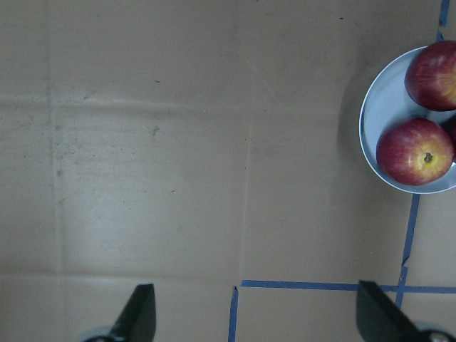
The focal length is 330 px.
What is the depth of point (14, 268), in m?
0.451
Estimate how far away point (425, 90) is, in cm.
36.8
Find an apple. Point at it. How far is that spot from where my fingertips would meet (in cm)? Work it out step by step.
Where the fingertips would meet: at (254, 292), depth ≈ 16.0 cm
Apple: at (415, 149), depth ≈ 36.3 cm
Ahead = object depth - fingertip depth = 36.3 - 16.0 = 20.3 cm
Right of the fingertips ≈ 19.2 cm
Down from the fingertips ≈ -8.2 cm
Total distance = √(ahead² + right² + down²) = √(20.3² + 19.2² + (-8.2)²) = 29.1 cm
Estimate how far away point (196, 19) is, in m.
0.398
